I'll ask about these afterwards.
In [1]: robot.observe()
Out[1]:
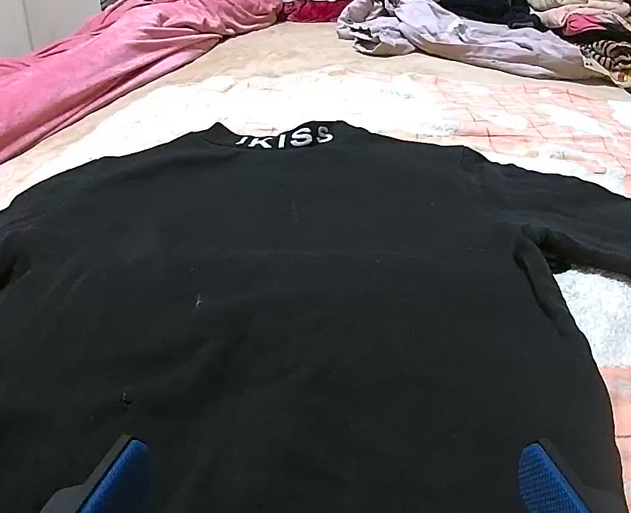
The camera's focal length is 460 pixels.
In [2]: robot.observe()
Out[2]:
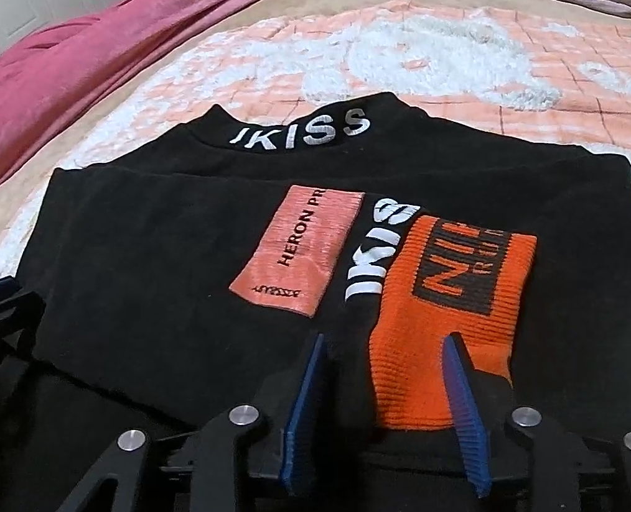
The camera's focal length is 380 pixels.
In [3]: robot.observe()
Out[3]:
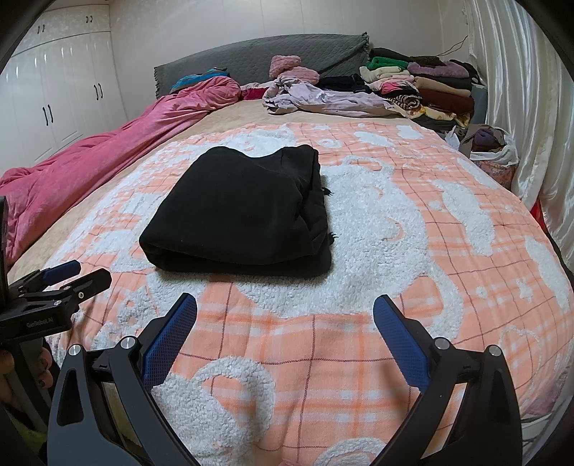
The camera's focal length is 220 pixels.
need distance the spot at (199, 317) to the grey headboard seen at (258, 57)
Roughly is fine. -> about 221 cm
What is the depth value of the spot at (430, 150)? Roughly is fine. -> about 44 cm
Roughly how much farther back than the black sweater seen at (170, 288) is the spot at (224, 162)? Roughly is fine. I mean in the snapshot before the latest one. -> about 7 cm
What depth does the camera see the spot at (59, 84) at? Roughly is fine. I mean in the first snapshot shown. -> about 73 cm
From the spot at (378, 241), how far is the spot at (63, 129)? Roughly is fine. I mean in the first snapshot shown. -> about 71 cm
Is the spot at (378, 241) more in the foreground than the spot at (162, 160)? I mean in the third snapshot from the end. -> yes
